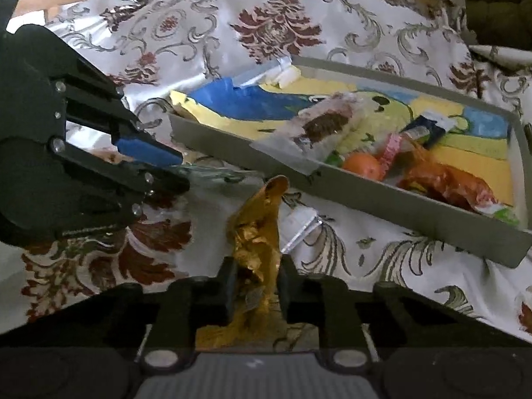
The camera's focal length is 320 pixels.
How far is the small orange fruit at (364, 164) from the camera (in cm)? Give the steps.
Real size: about 3.0 cm
Edges: (347, 157), (382, 172)
Size in the image = sqrt((382 - 347)^2 + (172 - 157)^2) = 38 px
Depth = focal length * real size / size in the image = 320 * 3.0 / 38 = 25.3 cm
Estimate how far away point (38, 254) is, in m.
0.191
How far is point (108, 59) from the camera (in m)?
0.505
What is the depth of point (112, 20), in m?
0.569
